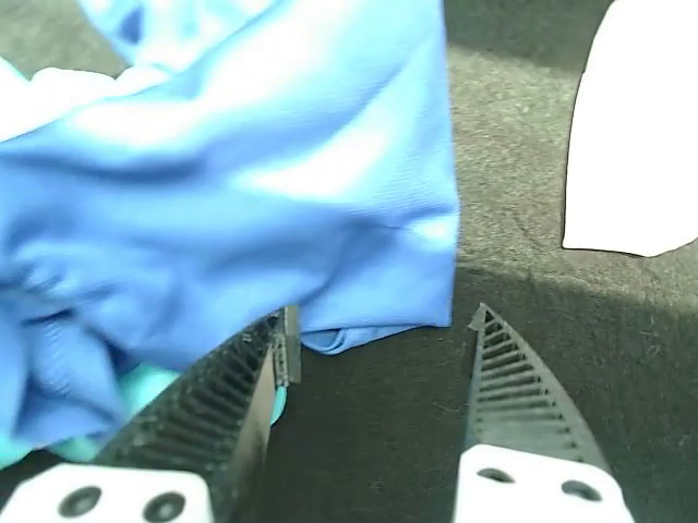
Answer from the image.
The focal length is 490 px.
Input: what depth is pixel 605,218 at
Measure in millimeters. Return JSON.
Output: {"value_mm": 229}
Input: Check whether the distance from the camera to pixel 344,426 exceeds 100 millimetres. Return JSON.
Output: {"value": true}
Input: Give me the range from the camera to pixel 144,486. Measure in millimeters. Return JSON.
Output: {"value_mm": 73}
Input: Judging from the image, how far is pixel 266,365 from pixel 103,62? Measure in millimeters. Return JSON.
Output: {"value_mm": 165}
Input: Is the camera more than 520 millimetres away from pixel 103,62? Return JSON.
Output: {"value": false}
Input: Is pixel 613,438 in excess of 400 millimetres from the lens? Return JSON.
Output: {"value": false}
